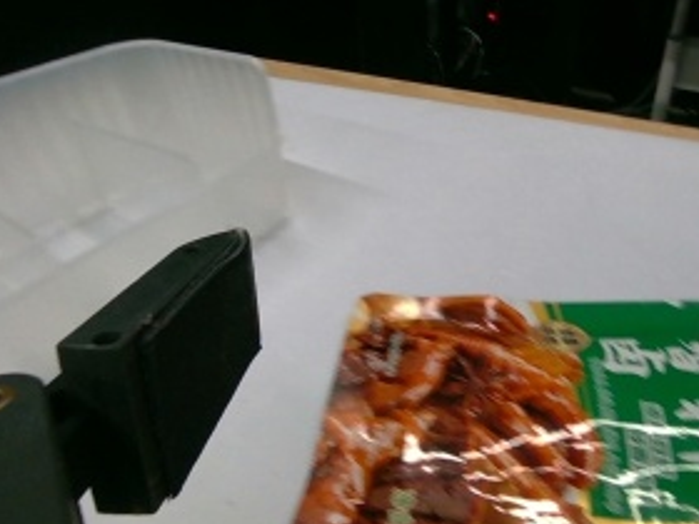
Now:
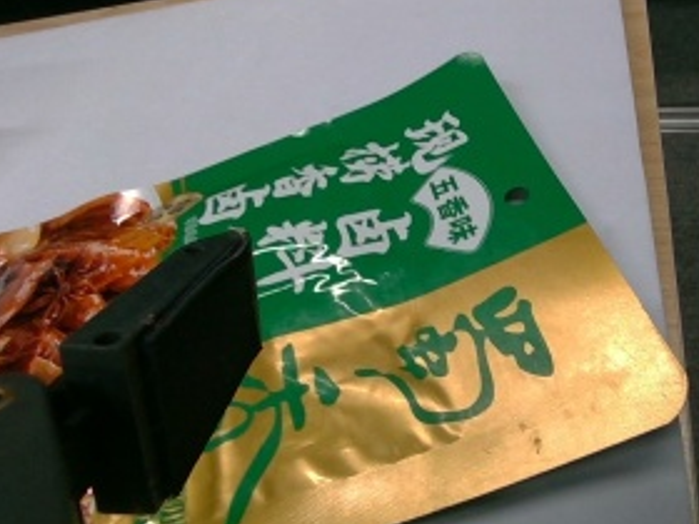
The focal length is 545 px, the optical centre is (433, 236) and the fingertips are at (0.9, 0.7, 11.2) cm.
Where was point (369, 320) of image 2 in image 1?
out of view
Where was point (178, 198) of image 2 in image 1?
[557, 324]
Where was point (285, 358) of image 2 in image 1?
out of view
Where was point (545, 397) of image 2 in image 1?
out of view
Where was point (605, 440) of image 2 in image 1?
out of view
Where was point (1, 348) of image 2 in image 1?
[429, 423]
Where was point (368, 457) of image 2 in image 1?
out of view
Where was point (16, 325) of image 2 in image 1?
[438, 405]
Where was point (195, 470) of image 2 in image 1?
out of view
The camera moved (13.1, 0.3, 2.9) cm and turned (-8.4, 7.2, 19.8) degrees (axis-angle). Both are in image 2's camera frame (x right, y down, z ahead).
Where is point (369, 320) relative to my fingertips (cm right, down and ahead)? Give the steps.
In image 1: out of view, so can't triangulate
Estimated depth ≈ 15.5 cm
Right of the camera = (x − centre x) × depth ÷ focal length = (369 − 433) × 15.5 ÷ 545 = -1.8 cm
Down from the camera = (y − centre y) × depth ÷ focal length = (320 − 236) × 15.5 ÷ 545 = 2.4 cm
From the fingertips = (right, down, depth) − fingertips = (-1.8, 2.4, 15.5) − (0.9, 0.7, 11.2) = (-2.7, 1.7, 4.3) cm
Between the fingers? no
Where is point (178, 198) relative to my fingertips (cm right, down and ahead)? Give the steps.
In image 1: (557, 324)
Lens distortion: small
With the camera's turn undone = (557, 324) rotated by (8.4, -7.2, -19.8) degrees = (495, 210)
Parallax in x = 495 − 178 = 317 px
Pixels from centre = 495 − 433 = 62 px
Depth = (focal length × move right − pixels from centre × move ahead) ÷ parallax = (545 × 13.1 − 62 × 2.9) ÷ 317 = (7139.5 − 179.8) ÷ 317 = 6959.7 ÷ 317 = 22.0 cm
Right of the camera = (x − centre x) × depth ÷ focal length = (178 − 433) × 22.0 ÷ 545 = -10.3 cm
Down from the camera = (y − centre y) × depth ÷ focal length = (198 − 236) × 22.0 ÷ 545 = -1.5 cm
From the fingertips = (right, down, depth) − fingertips = (-10.3, -1.5, 22.0) − (0.9, 0.7, 11.2) = (-11.2, -2.2, 10.8) cm
Between the fingers? no
